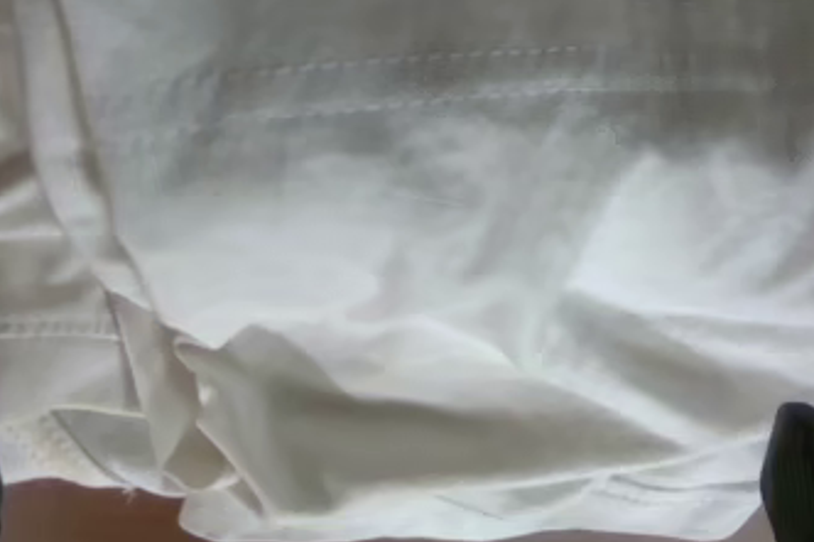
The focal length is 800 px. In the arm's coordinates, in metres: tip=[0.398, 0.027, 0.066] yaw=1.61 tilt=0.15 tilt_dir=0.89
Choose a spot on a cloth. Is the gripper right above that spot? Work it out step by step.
Cloth: pixel (420, 239)
Going straight down, the gripper lands at: (356, 250)
Offset right in the image ~ 0.011 m
Offset up in the image ~ 0.001 m
Image right, in the arm's axes = (cos(yaw), sin(yaw)) = (cos(1.61), sin(1.61)) = (-0.039, 0.999)
Image up, in the arm's axes = (-sin(yaw), cos(yaw)) = (-0.999, -0.039)
Move = offset right * image right + offset up * image up = 0.011 * (-0.039, 0.999) + 0.001 * (-0.999, -0.039) = (-0.001, 0.011) m
Target = tip + move = (0.398, 0.027) + (-0.001, 0.011) = (0.397, 0.038) m
Length of the move = sqrt((-0.001)**2 + 0.011**2) = 0.011 m
Lined up (within 0.02 m)? 0.011 < 0.02, so yes
